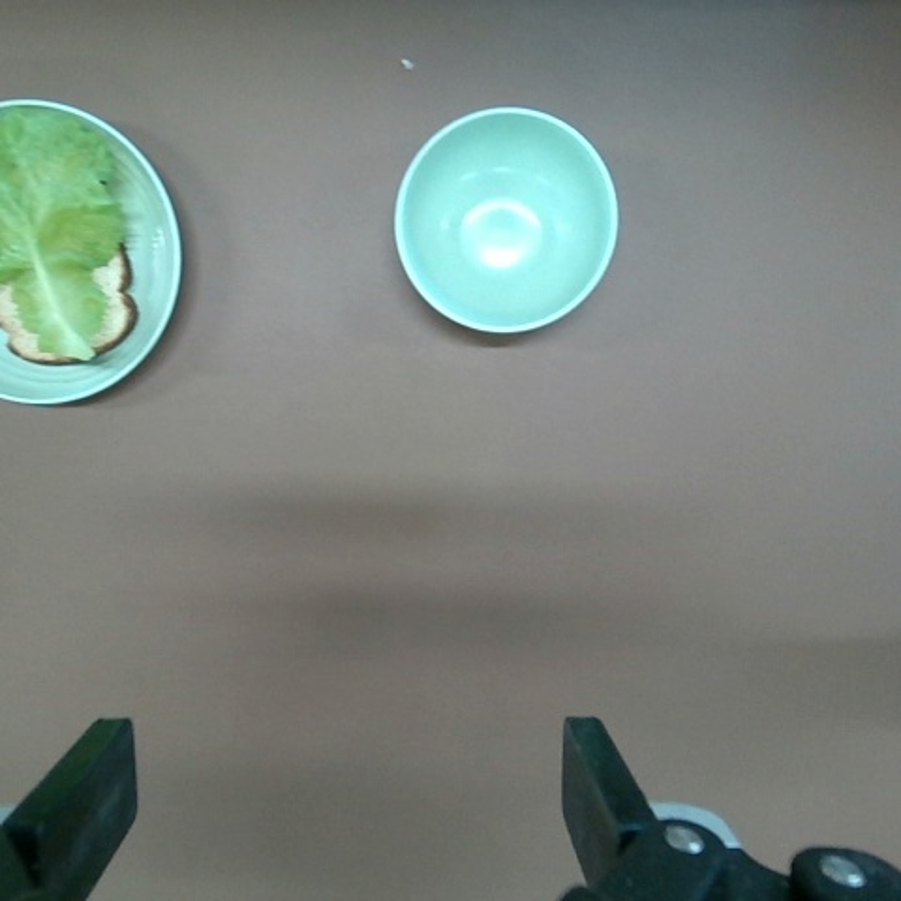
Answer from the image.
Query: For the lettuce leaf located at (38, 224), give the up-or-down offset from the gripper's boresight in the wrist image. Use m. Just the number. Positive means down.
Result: -0.187
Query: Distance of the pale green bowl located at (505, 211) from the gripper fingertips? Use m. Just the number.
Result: 0.401
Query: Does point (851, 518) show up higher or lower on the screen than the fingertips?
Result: higher
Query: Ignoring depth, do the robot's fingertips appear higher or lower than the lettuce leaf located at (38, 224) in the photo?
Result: lower
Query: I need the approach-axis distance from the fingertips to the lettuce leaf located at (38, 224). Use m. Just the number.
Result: 0.323
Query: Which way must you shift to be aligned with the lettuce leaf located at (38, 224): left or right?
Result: left
